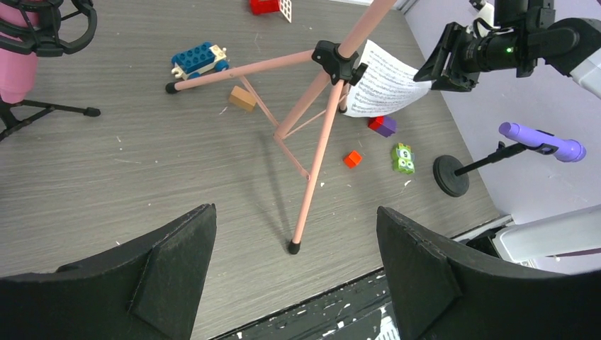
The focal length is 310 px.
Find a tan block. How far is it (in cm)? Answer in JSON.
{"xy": [243, 99], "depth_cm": 59.0}
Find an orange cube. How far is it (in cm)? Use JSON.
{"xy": [354, 159], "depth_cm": 65.3}
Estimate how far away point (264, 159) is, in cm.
59.0
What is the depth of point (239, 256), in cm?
50.8
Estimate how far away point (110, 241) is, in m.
0.44
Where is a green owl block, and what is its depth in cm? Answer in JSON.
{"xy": [403, 157], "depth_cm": 72.7}
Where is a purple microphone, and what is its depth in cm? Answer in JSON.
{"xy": [570, 152], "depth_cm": 62.4}
